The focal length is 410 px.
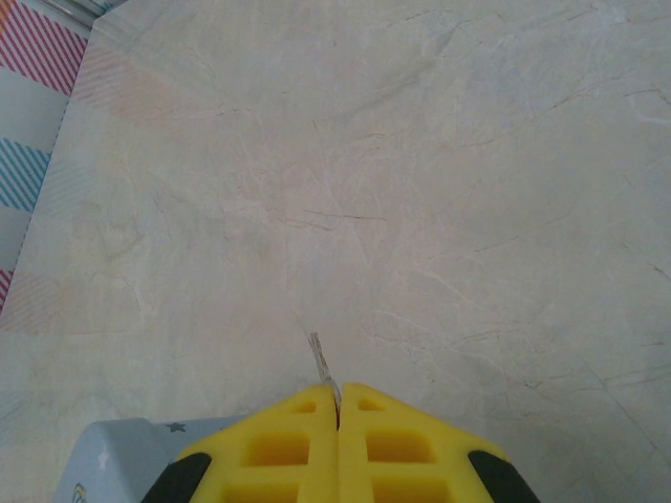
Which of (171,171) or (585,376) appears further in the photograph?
(171,171)

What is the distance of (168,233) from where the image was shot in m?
0.28

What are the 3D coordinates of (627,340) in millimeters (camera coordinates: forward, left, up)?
(106, -77, -23)

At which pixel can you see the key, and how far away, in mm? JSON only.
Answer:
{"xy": [317, 355], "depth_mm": 169}

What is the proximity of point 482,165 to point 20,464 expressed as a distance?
44.5 cm

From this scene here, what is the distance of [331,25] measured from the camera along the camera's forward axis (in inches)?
8.33

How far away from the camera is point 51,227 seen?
452 millimetres

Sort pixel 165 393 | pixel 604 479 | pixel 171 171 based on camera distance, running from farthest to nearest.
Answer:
pixel 171 171 > pixel 165 393 > pixel 604 479

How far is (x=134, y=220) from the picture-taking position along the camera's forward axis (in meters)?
0.31

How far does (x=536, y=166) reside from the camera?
0.427 ft

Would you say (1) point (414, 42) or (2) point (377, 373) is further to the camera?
(1) point (414, 42)

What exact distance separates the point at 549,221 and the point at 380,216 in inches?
2.46

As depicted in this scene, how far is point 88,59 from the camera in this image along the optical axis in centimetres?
51.1

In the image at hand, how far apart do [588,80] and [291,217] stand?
0.13 meters

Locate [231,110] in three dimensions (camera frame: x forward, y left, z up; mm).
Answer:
(258, 62, 89)

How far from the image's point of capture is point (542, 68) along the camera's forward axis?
5.33 inches

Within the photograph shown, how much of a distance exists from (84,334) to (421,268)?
30.1 cm

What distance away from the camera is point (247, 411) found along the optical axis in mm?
190
